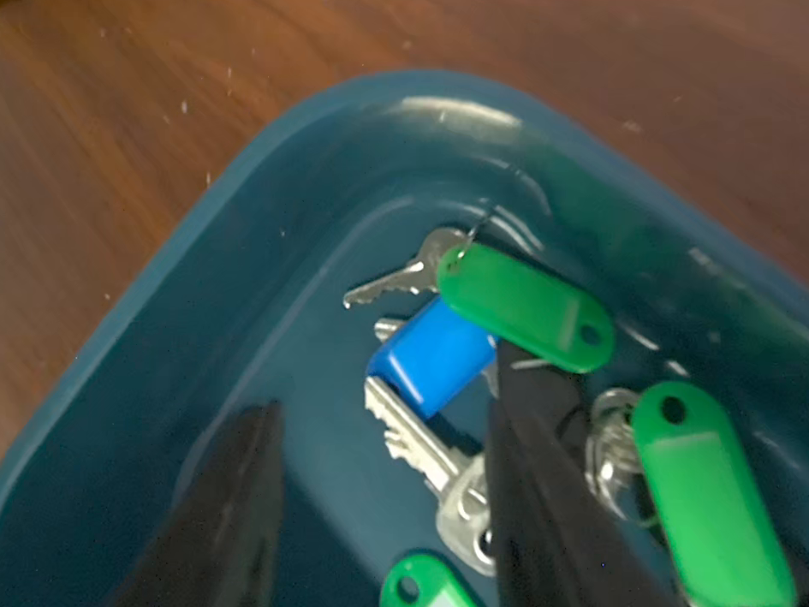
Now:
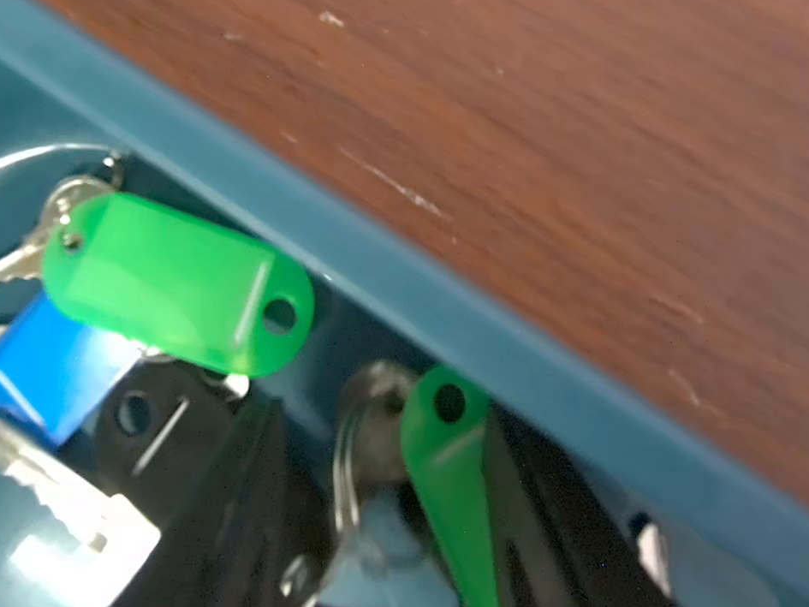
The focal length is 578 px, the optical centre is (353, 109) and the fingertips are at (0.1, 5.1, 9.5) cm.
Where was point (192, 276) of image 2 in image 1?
[531, 303]
